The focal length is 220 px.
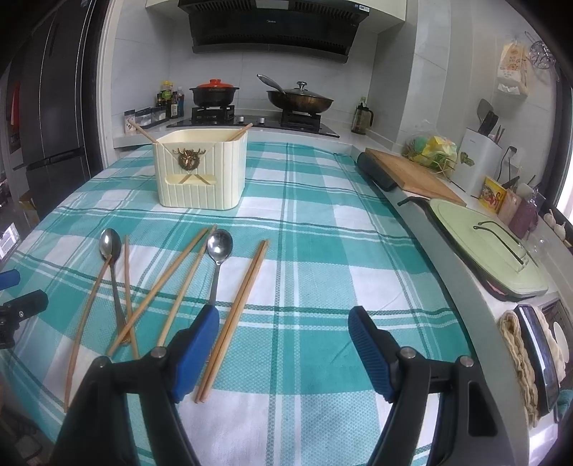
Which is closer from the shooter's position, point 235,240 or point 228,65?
point 235,240

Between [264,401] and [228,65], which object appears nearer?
[264,401]

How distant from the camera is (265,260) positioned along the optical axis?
29.3 centimetres

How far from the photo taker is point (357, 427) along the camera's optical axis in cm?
13.5

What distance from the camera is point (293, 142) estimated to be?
2.448 feet

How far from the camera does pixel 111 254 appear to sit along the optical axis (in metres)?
0.244

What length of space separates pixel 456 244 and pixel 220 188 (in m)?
0.386

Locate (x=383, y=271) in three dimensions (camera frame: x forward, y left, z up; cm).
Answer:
(29.8, -14.7, -3.5)

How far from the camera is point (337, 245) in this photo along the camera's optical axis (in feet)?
1.101

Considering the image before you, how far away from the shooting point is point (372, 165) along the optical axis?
0.553 m

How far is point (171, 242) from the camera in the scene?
295 mm

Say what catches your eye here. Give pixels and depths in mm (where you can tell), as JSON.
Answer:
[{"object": "spoons", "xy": [219, 244], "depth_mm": 282}, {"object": "cutting board", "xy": [412, 176], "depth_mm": 466}, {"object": "green lid", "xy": [487, 247]}, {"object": "black pot", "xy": [214, 94], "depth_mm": 799}, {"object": "knife block", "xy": [478, 161]}, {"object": "pan", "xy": [299, 100], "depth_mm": 789}]

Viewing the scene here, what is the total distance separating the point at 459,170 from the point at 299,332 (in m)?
0.865

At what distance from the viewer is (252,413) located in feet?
0.469

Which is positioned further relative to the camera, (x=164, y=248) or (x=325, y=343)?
(x=164, y=248)

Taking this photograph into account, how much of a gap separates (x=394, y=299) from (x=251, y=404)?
0.700ft

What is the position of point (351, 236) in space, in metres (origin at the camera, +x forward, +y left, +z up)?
(0.360, -0.116, 0.019)

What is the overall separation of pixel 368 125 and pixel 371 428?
1.305m
